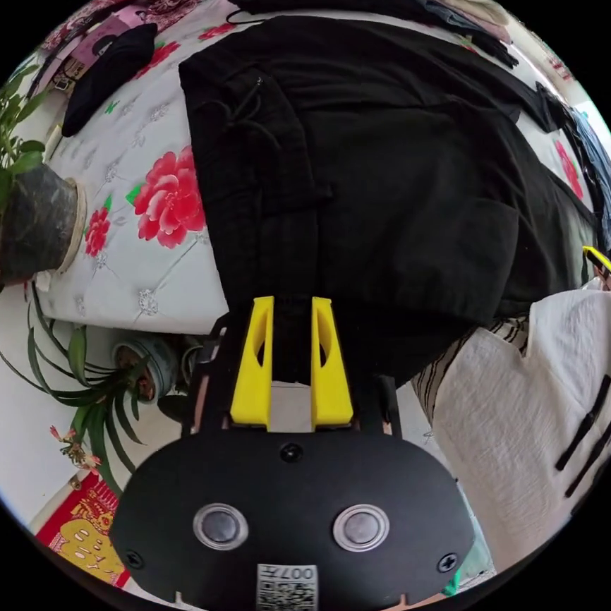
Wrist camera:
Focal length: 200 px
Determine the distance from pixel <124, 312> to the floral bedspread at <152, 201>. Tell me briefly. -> The segment joining pixel <124, 312> and the floral bedspread at <152, 201> has a length of 13.6 cm.
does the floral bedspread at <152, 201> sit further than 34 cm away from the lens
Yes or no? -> no
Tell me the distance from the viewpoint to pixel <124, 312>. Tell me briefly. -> The camera sees pixel <124, 312> at a depth of 17.9 cm.
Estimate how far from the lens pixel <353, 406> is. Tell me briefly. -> The depth of pixel <353, 406> is 6.6 cm.
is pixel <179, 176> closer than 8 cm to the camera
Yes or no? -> no
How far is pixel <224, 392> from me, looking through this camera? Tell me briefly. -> The distance between the lens and pixel <224, 392> is 6.6 cm.
